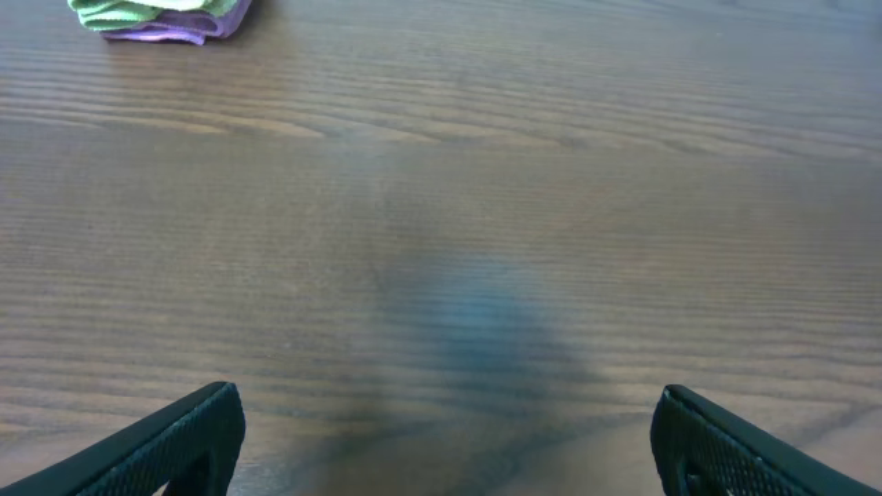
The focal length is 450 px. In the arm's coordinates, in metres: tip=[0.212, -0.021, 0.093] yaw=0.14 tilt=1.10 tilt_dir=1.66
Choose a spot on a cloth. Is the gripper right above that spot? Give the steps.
Cloth: pixel (190, 26)
Going straight down, the gripper lands at: (414, 488)
Gap right in the image ≈ -0.179 m
Gap up in the image ≈ 0.291 m
Image right, in the arm's axes = (cos(yaw), sin(yaw)) = (cos(0.14), sin(0.14)) = (0.990, 0.140)
Image up, in the arm's axes = (-sin(yaw), cos(yaw)) = (-0.140, 0.990)
Move = gap right × image right + gap up × image up = -0.179 × (0.990, 0.140) + 0.291 × (-0.140, 0.990) = (-0.218, 0.263) m
Target = tip + move = (0.212, -0.021) + (-0.218, 0.263) = (-0.006, 0.242) m
Distance to move = √((-0.218)² + 0.263²) = 0.342 m
Lined up (within 0.02 m)? 0.342 ≥ 0.02, so no
